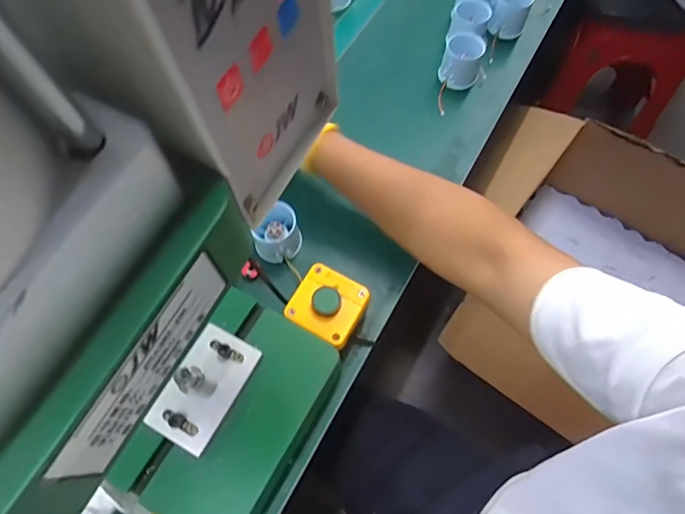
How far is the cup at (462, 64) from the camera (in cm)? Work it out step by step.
Opposite edges: (469, 31), (454, 90)
Real size ≈ 8.5 cm
Size in pixels = √((469 − 454)² + (90 − 31)²) = 61 px
Focal length ≈ 450 px
Depth = focal length × real size ÷ size in pixels = 450 × 8.5 ÷ 61 = 62.7 cm
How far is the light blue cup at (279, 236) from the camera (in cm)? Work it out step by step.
Opposite edges: (277, 201), (277, 264)
Real size ≈ 7.3 cm
Size in pixels = 264 − 201 = 63 px
Depth = focal length × real size ÷ size in pixels = 450 × 7.3 ÷ 63 = 52.1 cm
